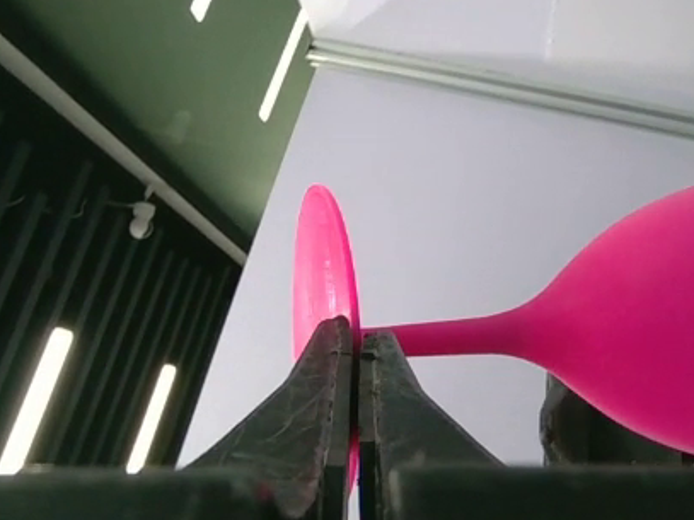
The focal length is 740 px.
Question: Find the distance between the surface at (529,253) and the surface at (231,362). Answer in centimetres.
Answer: about 41.7 cm

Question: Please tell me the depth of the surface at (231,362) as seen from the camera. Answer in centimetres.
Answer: about 98.0 cm

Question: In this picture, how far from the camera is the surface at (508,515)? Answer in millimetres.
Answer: about 33 mm

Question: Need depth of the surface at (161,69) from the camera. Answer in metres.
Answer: about 2.008 m

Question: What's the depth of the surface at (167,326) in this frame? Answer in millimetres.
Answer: about 2761 mm

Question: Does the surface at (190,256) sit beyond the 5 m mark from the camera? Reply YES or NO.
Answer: NO

